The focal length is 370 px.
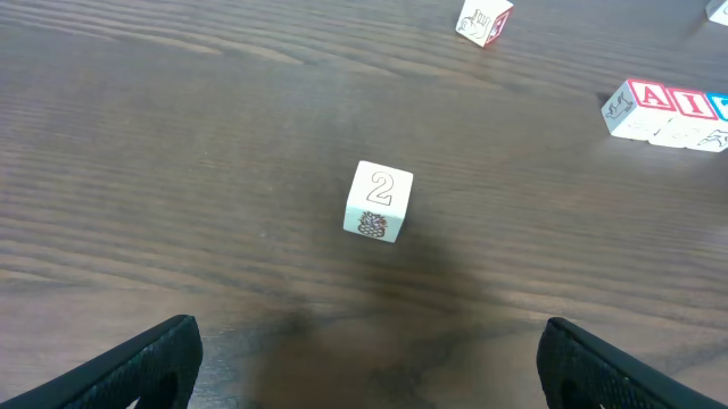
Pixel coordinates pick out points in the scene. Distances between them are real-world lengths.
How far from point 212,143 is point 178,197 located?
4.2 centimetres

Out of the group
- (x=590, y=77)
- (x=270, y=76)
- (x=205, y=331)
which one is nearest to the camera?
(x=205, y=331)

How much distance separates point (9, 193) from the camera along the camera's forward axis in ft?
0.650

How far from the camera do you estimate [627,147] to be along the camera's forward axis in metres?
0.275

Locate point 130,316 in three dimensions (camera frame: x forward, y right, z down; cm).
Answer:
(17.4, -11.3, 5.3)

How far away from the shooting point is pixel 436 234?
0.217 m

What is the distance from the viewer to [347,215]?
7.67 inches

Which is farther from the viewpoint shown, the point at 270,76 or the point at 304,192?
the point at 270,76

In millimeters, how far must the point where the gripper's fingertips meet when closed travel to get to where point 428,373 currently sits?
99

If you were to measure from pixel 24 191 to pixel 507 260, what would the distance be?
0.893ft

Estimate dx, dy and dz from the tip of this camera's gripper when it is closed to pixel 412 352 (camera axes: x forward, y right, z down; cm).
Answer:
(8.6, 2.3, 3.9)

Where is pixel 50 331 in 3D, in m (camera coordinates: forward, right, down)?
(0.167, -0.144, 0.058)

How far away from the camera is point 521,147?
26.1 cm

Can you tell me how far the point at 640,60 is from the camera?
336 millimetres

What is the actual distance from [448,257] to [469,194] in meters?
0.047

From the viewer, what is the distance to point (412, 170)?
0.239m

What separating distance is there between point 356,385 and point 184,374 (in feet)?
0.328

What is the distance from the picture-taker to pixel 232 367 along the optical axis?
0.552ft

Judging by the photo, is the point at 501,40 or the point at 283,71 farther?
the point at 501,40

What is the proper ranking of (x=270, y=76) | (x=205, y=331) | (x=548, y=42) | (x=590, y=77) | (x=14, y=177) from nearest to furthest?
1. (x=205, y=331)
2. (x=14, y=177)
3. (x=270, y=76)
4. (x=590, y=77)
5. (x=548, y=42)

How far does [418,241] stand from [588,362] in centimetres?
14.0

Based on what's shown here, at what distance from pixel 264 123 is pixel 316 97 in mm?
43

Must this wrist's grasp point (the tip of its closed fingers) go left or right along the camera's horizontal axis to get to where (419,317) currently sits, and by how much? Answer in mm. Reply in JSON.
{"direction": "right", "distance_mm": 28}

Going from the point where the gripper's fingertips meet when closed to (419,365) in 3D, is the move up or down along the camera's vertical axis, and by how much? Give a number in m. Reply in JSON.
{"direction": "down", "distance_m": 0.044}

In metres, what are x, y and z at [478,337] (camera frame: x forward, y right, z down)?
(0.189, 0.057, 0.068)

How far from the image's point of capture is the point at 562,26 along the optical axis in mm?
351

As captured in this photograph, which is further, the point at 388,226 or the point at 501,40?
the point at 501,40
